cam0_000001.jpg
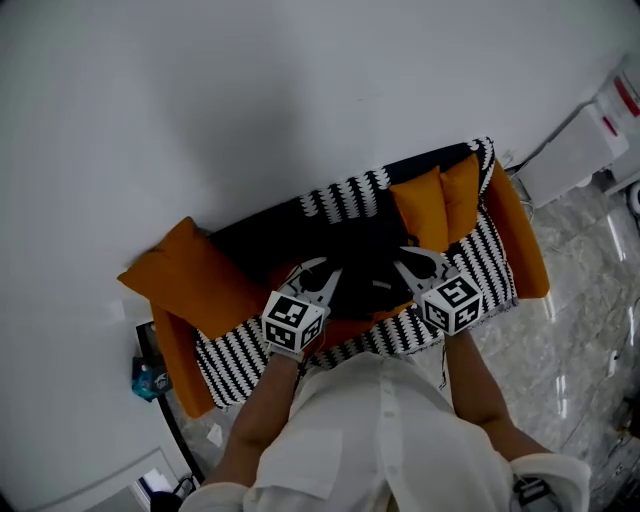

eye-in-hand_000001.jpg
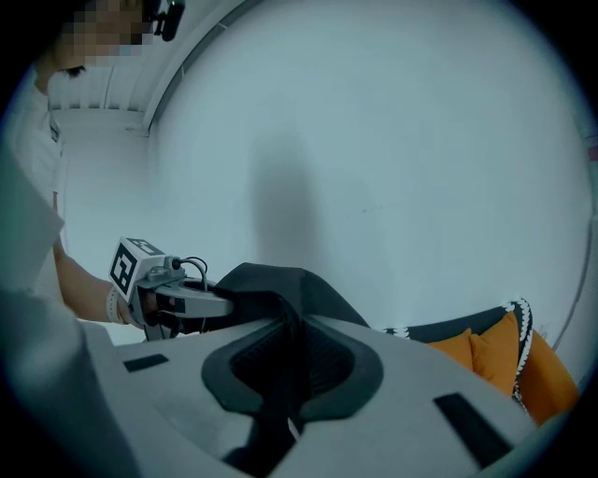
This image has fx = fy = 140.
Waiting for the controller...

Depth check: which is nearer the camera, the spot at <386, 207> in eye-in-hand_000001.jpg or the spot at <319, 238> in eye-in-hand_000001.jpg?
Going with the spot at <386, 207> in eye-in-hand_000001.jpg.

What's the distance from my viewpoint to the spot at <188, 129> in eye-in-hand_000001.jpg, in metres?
I'd estimate 0.590 metres.

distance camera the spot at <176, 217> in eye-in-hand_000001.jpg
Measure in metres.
0.803 metres from the camera.

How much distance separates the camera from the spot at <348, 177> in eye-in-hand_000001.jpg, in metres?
Maybe 0.337 metres.

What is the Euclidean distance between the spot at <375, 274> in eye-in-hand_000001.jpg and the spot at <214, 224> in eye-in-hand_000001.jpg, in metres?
Looks like 0.691 metres.

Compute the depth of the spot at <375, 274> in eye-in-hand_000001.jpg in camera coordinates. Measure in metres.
Depth: 0.355 metres.

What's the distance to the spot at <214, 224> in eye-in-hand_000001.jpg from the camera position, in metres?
The spot at <214, 224> in eye-in-hand_000001.jpg sits about 0.617 metres away.

